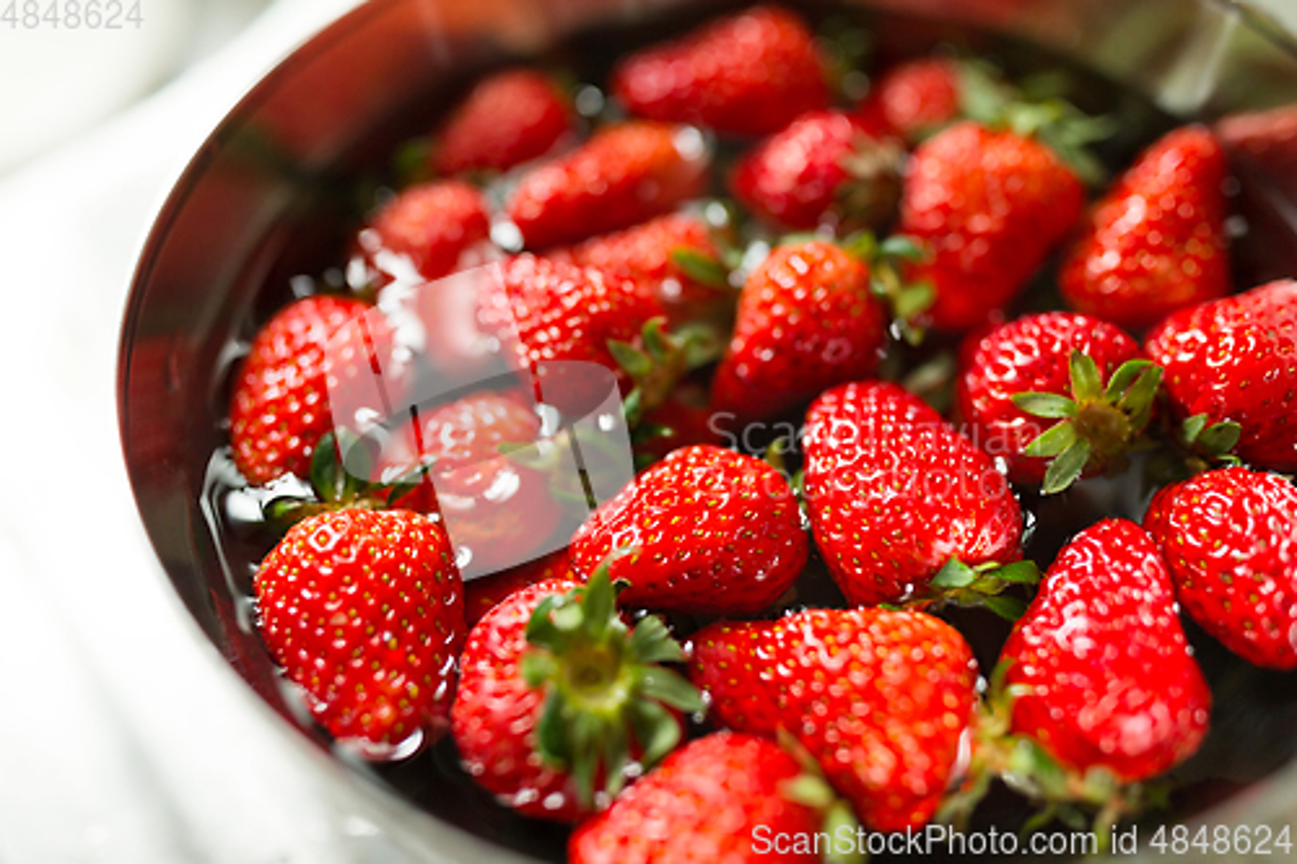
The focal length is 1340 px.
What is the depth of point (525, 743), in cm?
17.5
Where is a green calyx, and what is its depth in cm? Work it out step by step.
Location: (603, 686)
Opposite edges: (584, 585), (621, 787)
Size in pixels = √((621 − 584)² + (787 − 585)²) = 205 px
Physical size ≈ 2.6 cm
Distance = focal length × physical size / size in pixels = 1340 × 2.6 / 205 = 17.0 cm
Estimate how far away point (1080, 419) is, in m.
0.20
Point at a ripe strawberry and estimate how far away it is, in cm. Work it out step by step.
Location: (852, 699)
Opposite edges: (693, 639), (958, 743)
Size in pixels = √((958 − 693)² + (743 − 639)²) = 285 px
Physical size ≈ 3.7 cm
Distance = focal length × physical size / size in pixels = 1340 × 3.7 / 285 = 17.4 cm
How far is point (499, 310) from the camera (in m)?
0.21
